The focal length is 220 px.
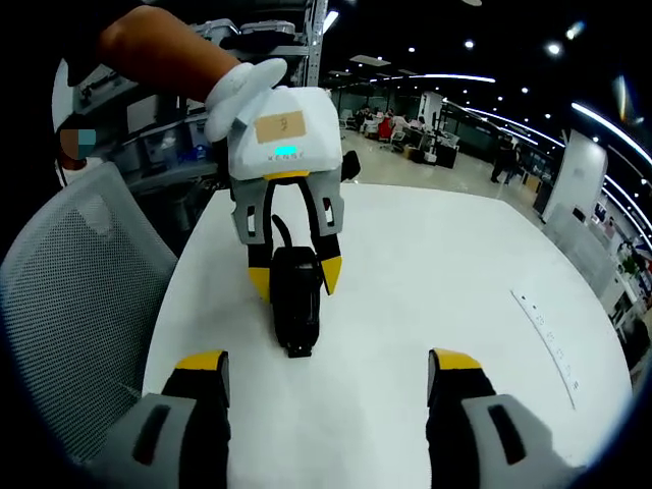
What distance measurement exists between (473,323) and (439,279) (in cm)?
9.2

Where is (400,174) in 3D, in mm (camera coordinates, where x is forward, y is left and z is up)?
(3238, -1164, 1267)

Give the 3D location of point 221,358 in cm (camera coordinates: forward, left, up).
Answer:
(9.3, 5.6, -5.5)

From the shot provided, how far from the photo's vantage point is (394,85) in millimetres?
4593

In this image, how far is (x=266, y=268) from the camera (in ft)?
0.635

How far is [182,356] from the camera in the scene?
17.8cm

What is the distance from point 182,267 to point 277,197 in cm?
27.7

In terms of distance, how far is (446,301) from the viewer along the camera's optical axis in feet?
0.910

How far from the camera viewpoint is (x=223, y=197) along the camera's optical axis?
0.477m

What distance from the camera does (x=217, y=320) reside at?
22.4cm

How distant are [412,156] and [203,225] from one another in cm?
461.9

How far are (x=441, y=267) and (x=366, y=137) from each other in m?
5.864

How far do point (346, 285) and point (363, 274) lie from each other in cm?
3.5

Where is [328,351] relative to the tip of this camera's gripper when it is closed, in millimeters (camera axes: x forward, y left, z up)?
(86, 5, -44)

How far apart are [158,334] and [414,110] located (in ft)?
22.330

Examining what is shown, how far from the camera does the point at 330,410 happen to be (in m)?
0.161

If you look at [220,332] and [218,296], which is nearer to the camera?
[220,332]

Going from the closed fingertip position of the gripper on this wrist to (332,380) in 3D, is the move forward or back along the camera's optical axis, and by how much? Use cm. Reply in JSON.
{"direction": "forward", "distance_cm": 6.0}

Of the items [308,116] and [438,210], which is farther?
[438,210]

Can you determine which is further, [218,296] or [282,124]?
[218,296]

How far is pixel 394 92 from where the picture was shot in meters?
4.734

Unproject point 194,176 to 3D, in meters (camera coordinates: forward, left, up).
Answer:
(0.869, 0.673, 0.374)

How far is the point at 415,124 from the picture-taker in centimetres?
411.2

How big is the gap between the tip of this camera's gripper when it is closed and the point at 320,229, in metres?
0.103

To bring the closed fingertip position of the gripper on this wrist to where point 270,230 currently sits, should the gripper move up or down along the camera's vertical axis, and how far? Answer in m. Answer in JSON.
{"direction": "up", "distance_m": 0.082}

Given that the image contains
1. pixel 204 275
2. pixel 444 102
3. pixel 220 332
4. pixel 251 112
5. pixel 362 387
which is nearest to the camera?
pixel 251 112

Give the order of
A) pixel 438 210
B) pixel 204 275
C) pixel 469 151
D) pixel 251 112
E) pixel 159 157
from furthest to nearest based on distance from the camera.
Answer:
1. pixel 469 151
2. pixel 159 157
3. pixel 438 210
4. pixel 204 275
5. pixel 251 112
